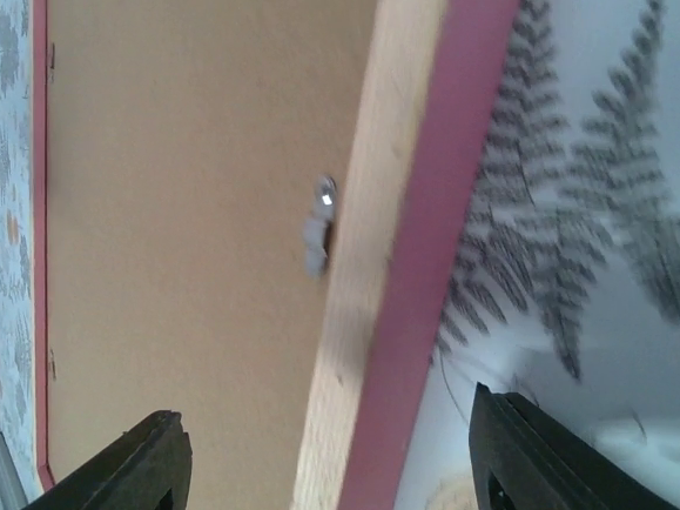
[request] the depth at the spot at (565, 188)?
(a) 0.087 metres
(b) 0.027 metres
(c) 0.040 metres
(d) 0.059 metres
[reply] a
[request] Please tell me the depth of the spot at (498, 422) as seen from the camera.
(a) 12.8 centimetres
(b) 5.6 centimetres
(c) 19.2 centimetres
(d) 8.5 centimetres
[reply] d
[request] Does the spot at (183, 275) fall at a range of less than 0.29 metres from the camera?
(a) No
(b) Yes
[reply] b
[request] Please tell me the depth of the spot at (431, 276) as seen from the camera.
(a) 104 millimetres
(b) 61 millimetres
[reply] a
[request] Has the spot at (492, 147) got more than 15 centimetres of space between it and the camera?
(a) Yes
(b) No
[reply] b
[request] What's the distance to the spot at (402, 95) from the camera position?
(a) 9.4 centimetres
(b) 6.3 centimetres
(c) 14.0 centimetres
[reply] a
